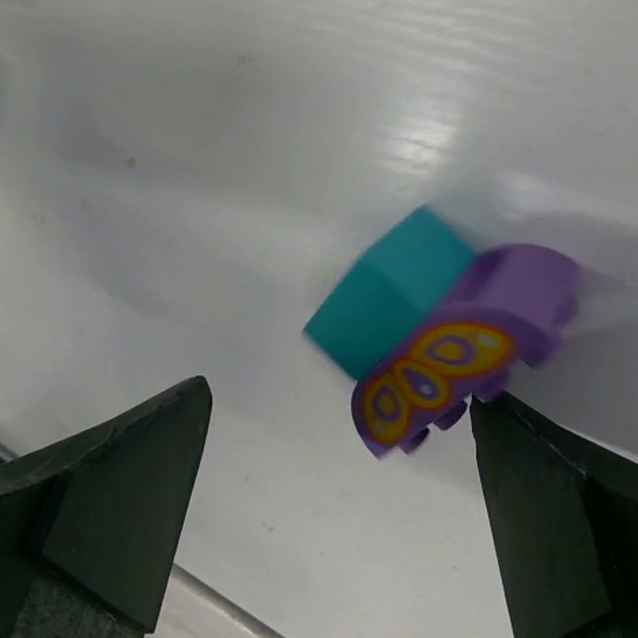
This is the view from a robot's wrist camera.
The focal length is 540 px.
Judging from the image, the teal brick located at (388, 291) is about 43 mm long.
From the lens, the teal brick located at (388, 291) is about 117 mm away.
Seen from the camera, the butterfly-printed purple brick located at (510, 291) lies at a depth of 110 mm.
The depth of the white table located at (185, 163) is 163 mm.
